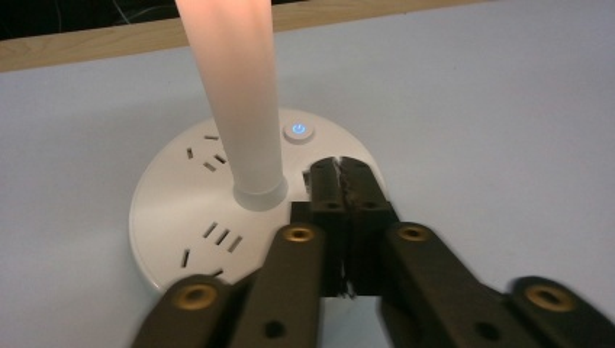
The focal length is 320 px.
[INFO] can see the glowing blue power button: YES.
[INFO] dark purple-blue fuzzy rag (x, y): Dark purple-blue fuzzy rag not found.
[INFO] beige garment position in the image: Beige garment not visible.
[INFO] the point at x=241, y=266 depth value: 5 in.
